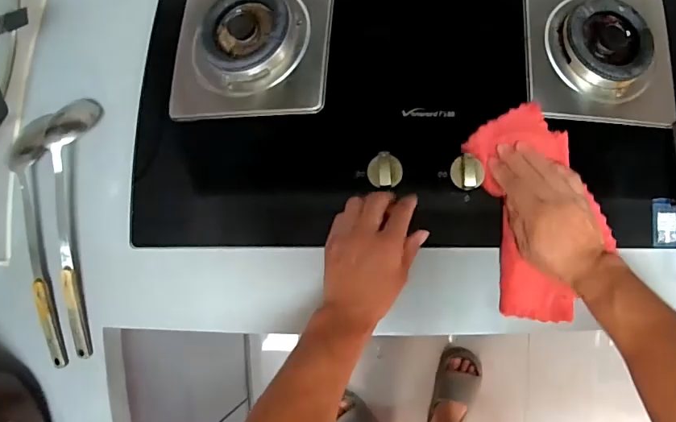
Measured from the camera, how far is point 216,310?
0.596m

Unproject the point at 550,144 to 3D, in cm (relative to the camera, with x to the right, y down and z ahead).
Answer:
(24.3, -8.1, 53.4)

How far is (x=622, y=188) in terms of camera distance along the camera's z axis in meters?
0.523

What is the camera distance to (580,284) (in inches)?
18.09

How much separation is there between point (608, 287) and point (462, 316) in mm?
779

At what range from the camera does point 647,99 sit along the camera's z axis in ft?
1.750

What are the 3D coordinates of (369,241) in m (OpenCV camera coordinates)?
(0.032, 0.030, 0.489)

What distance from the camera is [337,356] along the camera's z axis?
423mm

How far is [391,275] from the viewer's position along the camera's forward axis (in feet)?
1.590

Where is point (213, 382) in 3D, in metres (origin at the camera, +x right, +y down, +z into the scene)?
(-0.339, 0.426, 1.201)

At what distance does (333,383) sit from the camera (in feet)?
1.311

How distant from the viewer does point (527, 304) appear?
0.527 meters

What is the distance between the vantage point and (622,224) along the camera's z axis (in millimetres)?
524
